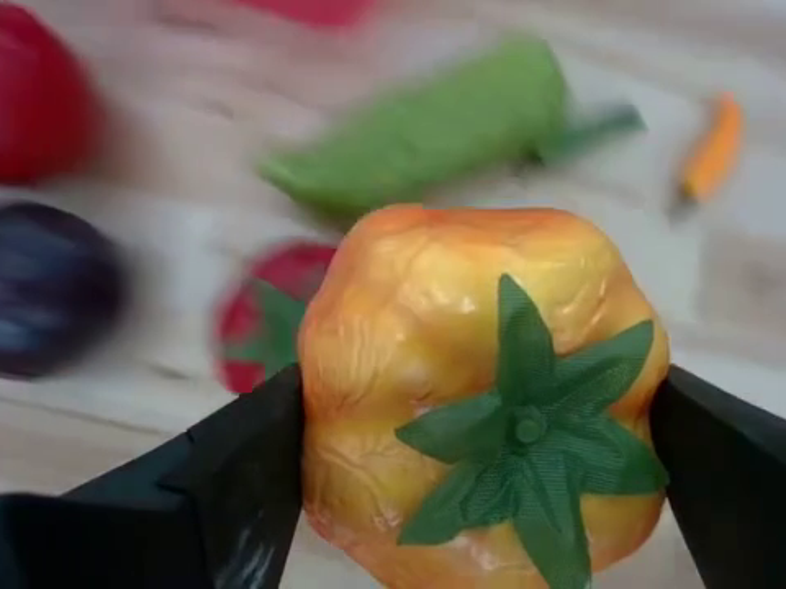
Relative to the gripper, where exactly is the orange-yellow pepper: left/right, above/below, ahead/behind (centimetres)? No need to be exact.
left 2 cm; up 2 cm; back 2 cm
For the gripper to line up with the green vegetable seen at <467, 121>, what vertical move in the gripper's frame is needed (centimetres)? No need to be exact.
up 5 cm
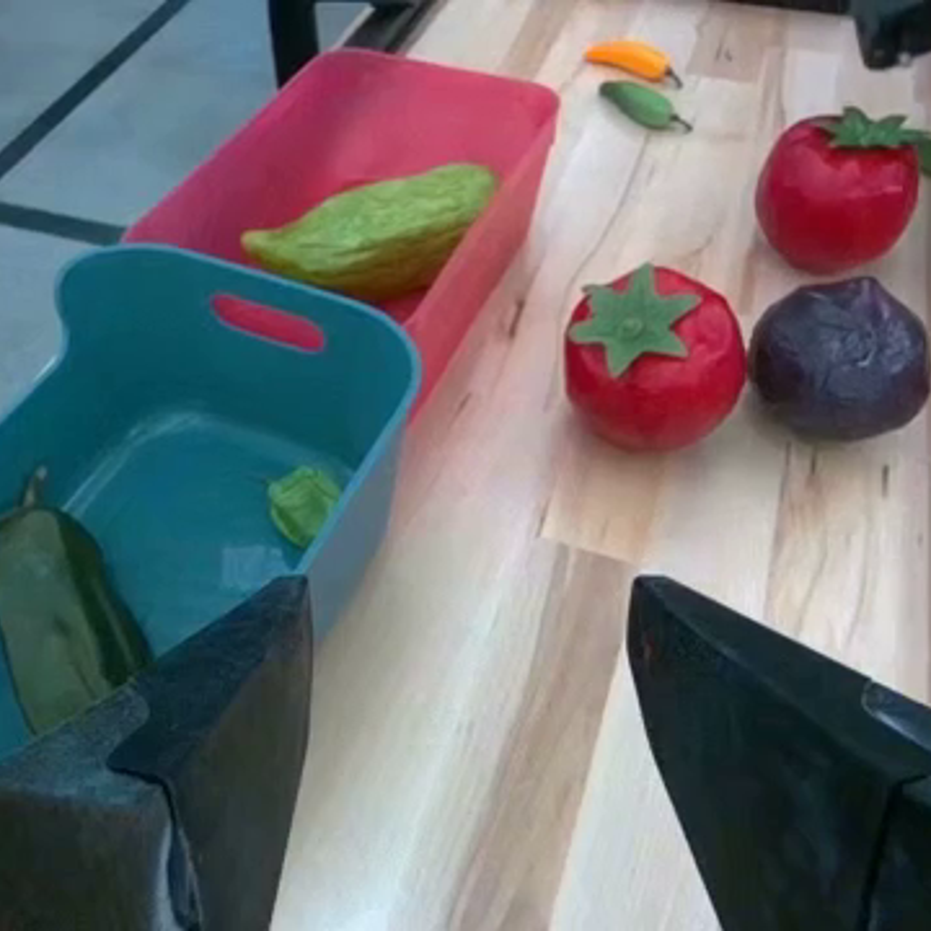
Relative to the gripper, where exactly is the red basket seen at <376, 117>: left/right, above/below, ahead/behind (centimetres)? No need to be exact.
left 2 cm; up 8 cm; forward 37 cm
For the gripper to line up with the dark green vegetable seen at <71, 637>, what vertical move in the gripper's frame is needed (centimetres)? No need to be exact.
down 8 cm
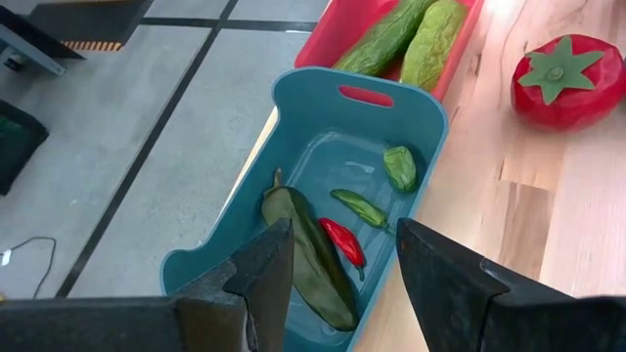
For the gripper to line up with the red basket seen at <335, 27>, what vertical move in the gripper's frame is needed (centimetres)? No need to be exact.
up 9 cm
